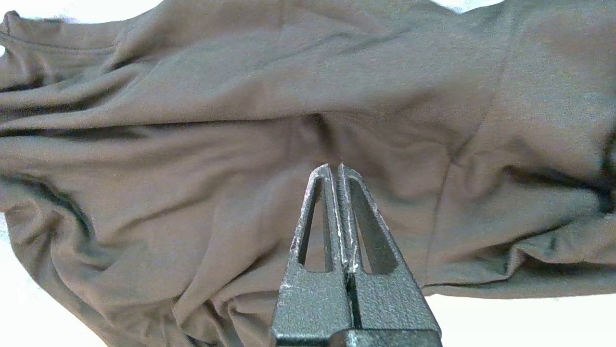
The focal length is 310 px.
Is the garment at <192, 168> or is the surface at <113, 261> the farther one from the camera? the surface at <113, 261>
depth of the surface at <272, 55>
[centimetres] 18.5 centimetres
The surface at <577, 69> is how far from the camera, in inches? 5.4 inches
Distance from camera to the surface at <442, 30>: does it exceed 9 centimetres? yep
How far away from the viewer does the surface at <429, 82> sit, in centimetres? 14.9 centimetres
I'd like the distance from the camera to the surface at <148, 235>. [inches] 10.5 inches
